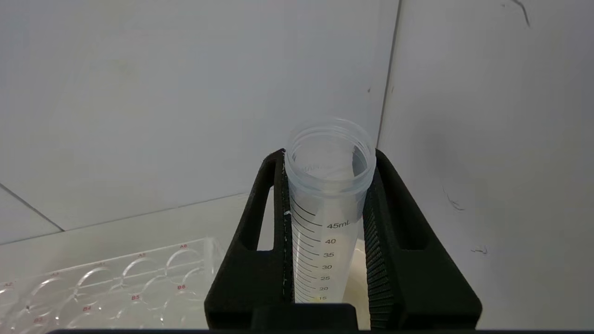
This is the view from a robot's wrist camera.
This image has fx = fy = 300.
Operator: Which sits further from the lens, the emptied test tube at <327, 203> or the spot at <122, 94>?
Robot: spot at <122, 94>
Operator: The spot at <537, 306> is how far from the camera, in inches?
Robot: 6.9
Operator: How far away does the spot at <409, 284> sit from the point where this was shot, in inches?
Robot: 3.8
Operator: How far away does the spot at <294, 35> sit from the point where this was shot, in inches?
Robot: 9.9
